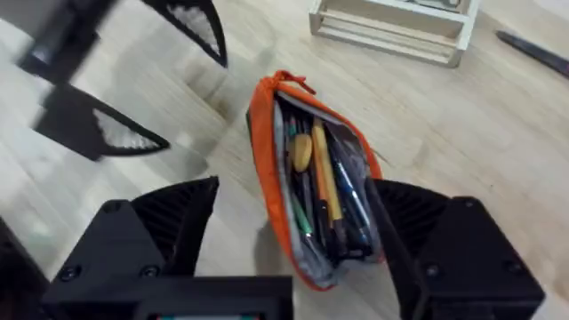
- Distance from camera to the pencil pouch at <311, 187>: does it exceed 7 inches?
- yes
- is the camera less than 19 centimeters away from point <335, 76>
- no
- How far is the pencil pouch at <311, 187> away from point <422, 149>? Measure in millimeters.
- about 139 millimeters
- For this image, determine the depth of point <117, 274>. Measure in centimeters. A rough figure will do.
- about 11 centimeters
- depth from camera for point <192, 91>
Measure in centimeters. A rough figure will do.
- about 43 centimeters
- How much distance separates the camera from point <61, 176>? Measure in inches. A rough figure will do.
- about 17 inches
